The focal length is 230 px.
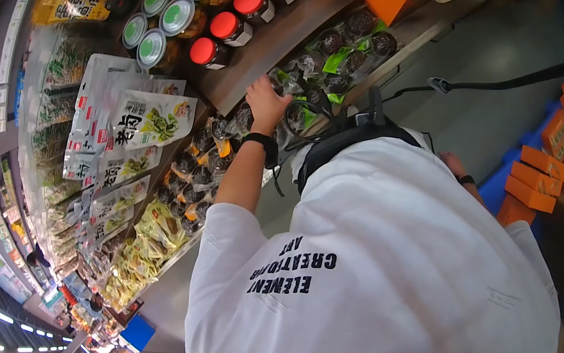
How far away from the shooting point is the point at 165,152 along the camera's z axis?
705mm

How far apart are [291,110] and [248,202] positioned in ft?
1.087

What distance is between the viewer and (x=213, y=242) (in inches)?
11.69

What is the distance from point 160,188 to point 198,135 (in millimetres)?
300

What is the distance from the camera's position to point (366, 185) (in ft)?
0.824

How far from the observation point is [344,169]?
12.25 inches

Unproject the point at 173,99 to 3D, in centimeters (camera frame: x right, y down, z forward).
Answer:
(-28.8, -20.6, 52.2)

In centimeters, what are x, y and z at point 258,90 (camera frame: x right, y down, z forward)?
(-5.8, -21.2, 52.4)

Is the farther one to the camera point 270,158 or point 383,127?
point 270,158

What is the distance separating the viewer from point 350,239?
0.197m

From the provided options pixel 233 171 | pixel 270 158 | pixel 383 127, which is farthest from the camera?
pixel 270 158

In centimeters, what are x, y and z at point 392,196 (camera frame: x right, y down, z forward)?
(11.8, 2.0, 21.9)

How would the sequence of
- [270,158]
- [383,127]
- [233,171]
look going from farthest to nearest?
[270,158], [233,171], [383,127]

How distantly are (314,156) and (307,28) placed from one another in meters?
0.397

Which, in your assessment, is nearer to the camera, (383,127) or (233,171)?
(383,127)

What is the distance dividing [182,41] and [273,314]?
60.4 centimetres

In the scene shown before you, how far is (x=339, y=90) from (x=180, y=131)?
0.471 meters

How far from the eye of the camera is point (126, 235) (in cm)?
97.5

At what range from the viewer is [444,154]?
52.2 centimetres

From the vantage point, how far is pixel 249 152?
436mm

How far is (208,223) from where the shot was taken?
1.097ft

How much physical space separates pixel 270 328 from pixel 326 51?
2.121 feet
